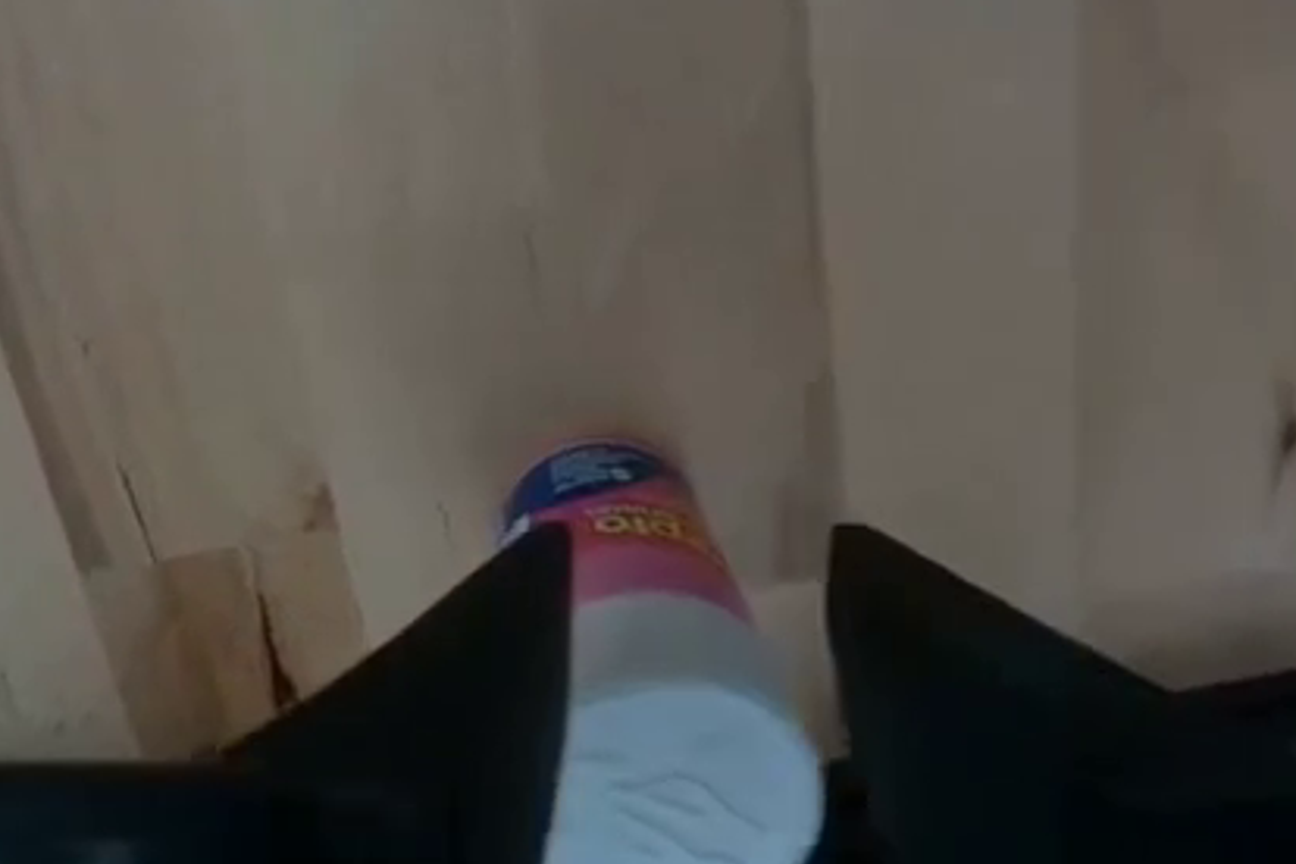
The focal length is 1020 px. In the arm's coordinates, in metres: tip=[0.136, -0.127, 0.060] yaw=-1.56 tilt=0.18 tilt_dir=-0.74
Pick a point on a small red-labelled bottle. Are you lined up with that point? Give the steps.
Small red-labelled bottle: pixel (643, 693)
Going straight down, the gripper lands at: (628, 415)
Offset right in the image ≈ -0.008 m
Offset up in the image ≈ -0.012 m
Image right, in the arm's axes = (cos(yaw), sin(yaw)) = (cos(-1.56), sin(-1.56)) = (0.011, -1.000)
Image up, in the arm's axes = (-sin(yaw), cos(yaw)) = (1.000, 0.011)
Move = offset right × image right + offset up × image up = -0.008 × (0.011, -1.000) + (-0.012) × (1.000, 0.011) = (-0.012, 0.008) m
New position = tip + move = (0.136, -0.127) + (-0.012, 0.008) = (0.124, -0.119) m
Distance to move = √((-0.012)² + 0.008²) = 0.014 m
Lined up (within 0.02 m)? 0.014 < 0.02, so yes
